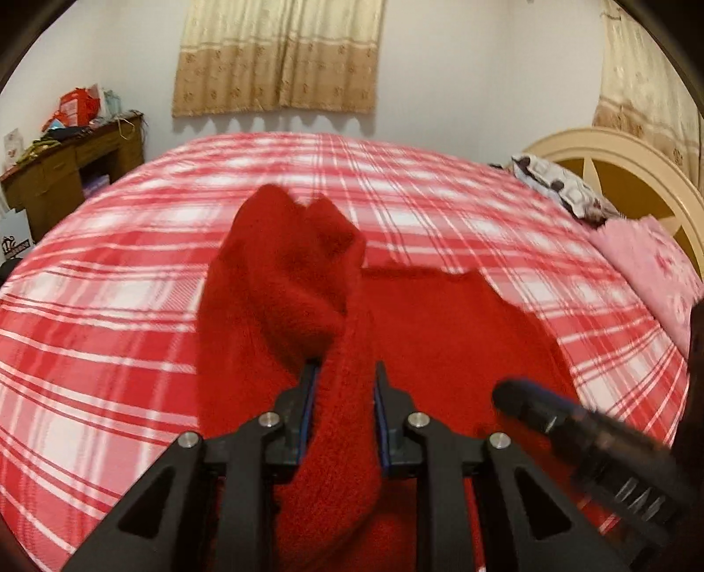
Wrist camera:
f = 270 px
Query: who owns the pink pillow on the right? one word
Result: Unknown
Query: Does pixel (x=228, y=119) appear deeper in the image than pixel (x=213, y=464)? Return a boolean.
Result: true
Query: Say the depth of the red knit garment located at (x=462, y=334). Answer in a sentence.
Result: It's roughly 21.1 centimetres from the lens.
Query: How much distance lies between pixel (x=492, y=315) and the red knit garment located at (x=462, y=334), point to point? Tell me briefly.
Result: approx 4.8 centimetres
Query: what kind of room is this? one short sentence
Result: It looks like a bedroom.
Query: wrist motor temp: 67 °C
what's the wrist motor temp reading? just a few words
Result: 67 °C
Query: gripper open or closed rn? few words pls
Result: Partly open, gripping fabric
